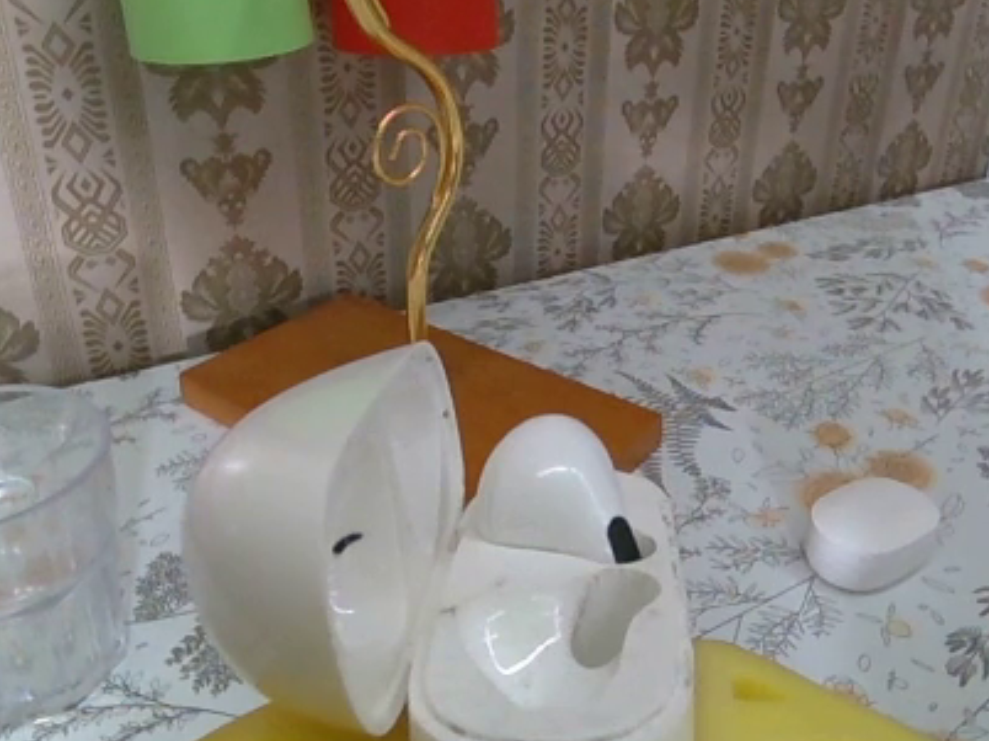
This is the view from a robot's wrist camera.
[request] Set the gripper width for the earbud: how wide is it, in inches?
[reply] 0.5
